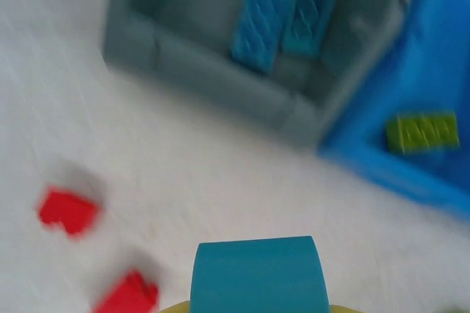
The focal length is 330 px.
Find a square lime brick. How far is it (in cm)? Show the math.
Location: (423, 132)
Opposite edges: (420, 114), (424, 151)
Span in the image = sqrt((424 - 420)^2 + (151 - 114)^2) = 37 px
Physical span: about 3.4 cm
Depth = focal length * physical span / span in the image = 330 * 3.4 / 37 = 30.3 cm
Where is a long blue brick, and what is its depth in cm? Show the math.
Location: (264, 17)
Opposite edges: (238, 23), (280, 37)
Span in the image = sqrt((280 - 238)^2 + (37 - 23)^2) = 44 px
Physical span: about 3.4 cm
Depth = focal length * physical span / span in the image = 330 * 3.4 / 44 = 25.5 cm
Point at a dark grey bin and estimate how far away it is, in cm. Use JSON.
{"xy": [178, 41], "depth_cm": 19.9}
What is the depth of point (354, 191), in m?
0.298
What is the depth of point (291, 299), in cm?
7.5
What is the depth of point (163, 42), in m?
0.196
